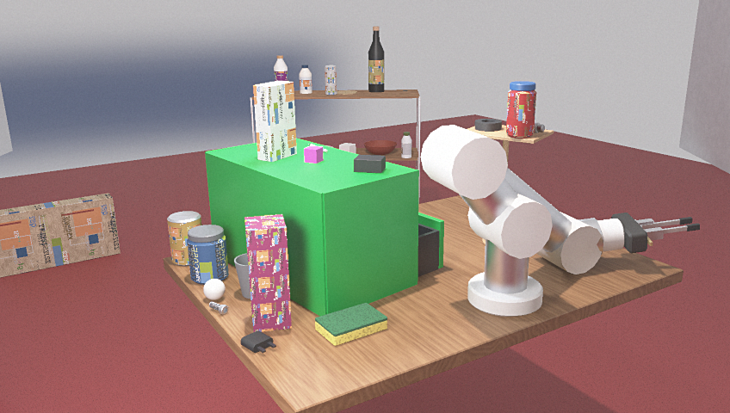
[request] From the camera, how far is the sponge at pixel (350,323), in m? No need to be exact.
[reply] 1.2
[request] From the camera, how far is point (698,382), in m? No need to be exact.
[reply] 2.3
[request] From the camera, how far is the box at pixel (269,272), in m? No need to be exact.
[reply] 1.2
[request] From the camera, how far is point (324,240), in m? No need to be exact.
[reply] 1.2
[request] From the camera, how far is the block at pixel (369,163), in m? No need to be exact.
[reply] 1.3
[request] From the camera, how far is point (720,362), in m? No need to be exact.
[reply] 2.4
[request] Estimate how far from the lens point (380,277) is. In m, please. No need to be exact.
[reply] 1.3
